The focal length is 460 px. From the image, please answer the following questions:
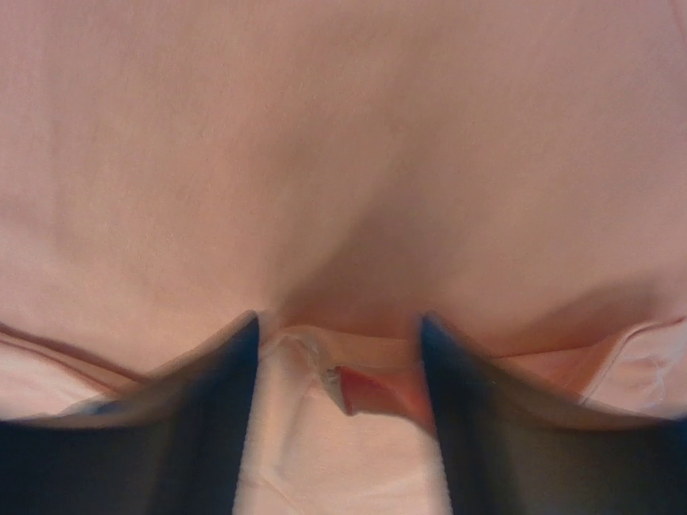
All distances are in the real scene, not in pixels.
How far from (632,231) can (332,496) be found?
16.9 centimetres

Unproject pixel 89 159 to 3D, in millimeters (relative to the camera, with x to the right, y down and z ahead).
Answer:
(-72, -28, 131)

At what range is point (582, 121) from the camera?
14.2cm

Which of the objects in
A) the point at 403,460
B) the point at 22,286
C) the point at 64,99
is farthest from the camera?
the point at 403,460

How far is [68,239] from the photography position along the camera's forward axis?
0.463 feet

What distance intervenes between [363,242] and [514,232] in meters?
0.052

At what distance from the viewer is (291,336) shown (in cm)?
16.5

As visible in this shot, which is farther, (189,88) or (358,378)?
(358,378)

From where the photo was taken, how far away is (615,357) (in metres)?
0.186

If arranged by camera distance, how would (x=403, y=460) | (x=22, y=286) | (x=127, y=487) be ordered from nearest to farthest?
1. (x=127, y=487)
2. (x=22, y=286)
3. (x=403, y=460)

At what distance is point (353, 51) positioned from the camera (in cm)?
12.5

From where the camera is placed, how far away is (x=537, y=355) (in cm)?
18.5

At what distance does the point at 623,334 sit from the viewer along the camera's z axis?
18.4cm

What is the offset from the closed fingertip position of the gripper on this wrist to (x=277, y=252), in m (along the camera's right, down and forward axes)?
(-0.021, -0.018, 0.002)

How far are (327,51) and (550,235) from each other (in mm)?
97

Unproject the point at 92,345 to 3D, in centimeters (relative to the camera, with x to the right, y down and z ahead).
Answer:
(-8.7, 3.0, 16.0)

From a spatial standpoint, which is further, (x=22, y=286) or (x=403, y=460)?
(x=403, y=460)

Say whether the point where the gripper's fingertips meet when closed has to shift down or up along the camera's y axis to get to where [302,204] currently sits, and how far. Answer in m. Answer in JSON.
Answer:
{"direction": "up", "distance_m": 0.033}

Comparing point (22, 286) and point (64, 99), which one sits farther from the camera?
point (22, 286)

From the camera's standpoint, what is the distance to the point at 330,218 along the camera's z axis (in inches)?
5.81

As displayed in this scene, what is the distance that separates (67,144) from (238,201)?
0.049m

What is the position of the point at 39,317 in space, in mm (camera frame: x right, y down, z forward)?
(-101, 20, 152)

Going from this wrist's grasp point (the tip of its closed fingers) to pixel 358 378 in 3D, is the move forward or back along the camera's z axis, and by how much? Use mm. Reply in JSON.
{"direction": "forward", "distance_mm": 22}

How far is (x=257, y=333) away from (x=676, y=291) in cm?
16.5

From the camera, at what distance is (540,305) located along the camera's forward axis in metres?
0.174

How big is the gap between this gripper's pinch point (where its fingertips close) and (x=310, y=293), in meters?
0.016

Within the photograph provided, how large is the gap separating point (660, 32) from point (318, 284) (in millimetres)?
127
